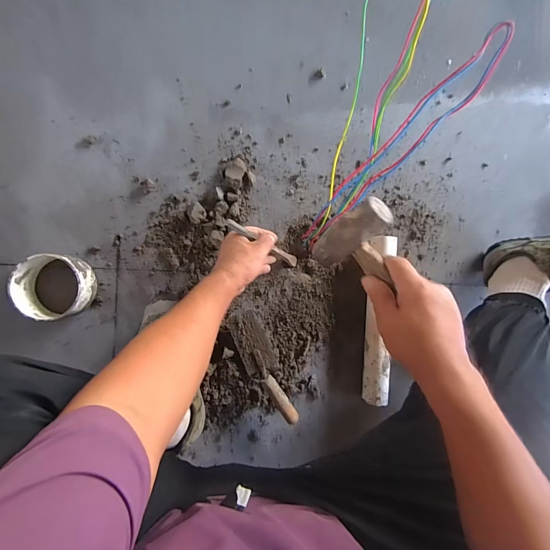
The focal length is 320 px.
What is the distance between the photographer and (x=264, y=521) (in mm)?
271

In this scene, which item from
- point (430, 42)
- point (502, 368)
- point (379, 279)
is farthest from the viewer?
point (430, 42)

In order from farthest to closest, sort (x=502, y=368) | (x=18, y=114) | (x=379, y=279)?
(x=18, y=114) > (x=502, y=368) > (x=379, y=279)

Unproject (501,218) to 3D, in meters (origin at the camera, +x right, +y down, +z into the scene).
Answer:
(0.499, -0.124, 0.709)

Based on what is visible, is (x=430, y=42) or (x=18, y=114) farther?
(x=430, y=42)

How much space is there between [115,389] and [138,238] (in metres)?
0.392

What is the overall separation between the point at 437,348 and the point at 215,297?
0.861 ft

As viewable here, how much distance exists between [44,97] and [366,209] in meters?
0.623

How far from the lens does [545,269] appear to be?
22.37 inches

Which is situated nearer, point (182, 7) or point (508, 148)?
point (182, 7)

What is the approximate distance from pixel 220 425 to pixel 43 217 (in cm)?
50.9

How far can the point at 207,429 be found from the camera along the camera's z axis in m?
0.620

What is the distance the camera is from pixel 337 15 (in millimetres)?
662

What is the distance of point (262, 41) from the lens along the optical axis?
0.643 metres

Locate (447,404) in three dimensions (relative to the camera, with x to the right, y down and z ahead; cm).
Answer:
(15.9, 11.9, 29.6)

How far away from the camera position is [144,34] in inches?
24.44

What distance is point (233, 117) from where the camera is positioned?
0.636m

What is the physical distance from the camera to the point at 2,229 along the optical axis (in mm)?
579

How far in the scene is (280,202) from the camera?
64.4 cm

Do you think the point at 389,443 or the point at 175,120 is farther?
the point at 175,120

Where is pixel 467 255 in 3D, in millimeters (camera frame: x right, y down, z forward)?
(416, -42, 694)

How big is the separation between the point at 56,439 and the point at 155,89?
2.017ft

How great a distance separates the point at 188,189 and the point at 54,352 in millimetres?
383
